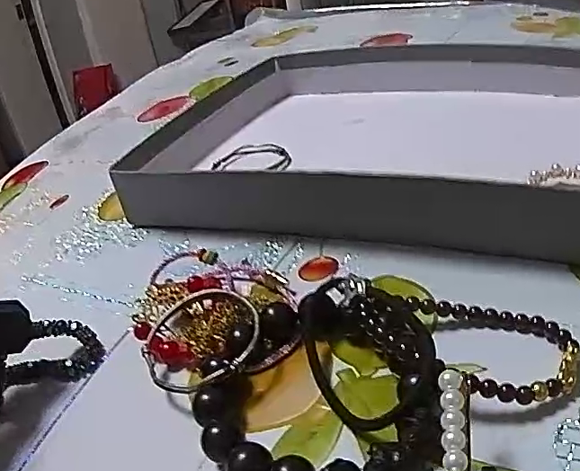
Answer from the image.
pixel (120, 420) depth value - 19.6 centimeters
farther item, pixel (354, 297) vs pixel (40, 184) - pixel (40, 184)
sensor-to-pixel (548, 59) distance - 32.9 centimeters
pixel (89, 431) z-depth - 19.6 centimeters
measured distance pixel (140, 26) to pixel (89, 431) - 265.3 centimeters
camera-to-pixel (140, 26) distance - 251.2 centimeters
